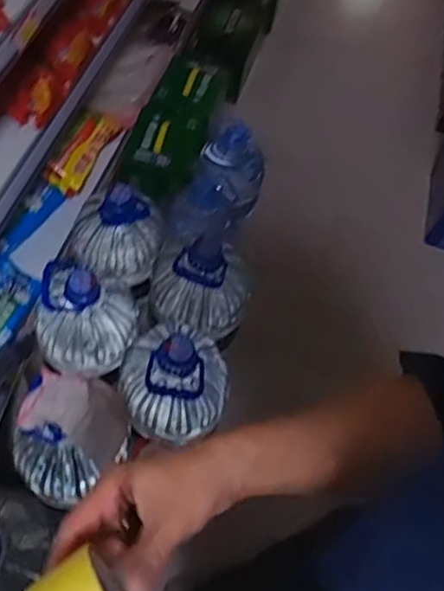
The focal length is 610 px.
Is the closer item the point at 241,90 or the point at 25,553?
the point at 25,553

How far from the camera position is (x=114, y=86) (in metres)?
1.706

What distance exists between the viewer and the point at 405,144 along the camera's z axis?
2097mm

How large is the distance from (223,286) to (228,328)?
0.556 ft

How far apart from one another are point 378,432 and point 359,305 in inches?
77.85

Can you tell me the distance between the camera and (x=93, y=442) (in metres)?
1.091

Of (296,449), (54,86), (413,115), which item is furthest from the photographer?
(413,115)

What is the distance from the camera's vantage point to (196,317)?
1.374 metres

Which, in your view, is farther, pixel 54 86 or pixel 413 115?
pixel 413 115

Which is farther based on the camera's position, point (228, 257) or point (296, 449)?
point (228, 257)

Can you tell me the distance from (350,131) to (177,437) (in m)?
1.305

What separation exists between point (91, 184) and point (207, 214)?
0.322m

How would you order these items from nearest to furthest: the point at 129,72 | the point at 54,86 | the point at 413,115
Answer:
the point at 54,86 < the point at 129,72 < the point at 413,115

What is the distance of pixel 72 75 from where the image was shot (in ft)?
4.423

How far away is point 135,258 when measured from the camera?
1.436m

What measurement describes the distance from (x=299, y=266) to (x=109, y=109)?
98.8cm

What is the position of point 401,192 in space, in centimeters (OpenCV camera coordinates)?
(62.2, -36.9, 220.7)

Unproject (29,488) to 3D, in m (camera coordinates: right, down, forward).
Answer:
(-0.361, 0.355, 1.178)

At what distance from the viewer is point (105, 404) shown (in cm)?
115.0

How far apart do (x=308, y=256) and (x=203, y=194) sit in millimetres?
836

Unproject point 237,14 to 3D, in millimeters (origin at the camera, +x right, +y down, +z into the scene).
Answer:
(65, -1022, 2111)

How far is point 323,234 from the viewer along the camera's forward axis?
2.302 m

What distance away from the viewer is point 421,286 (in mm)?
2345
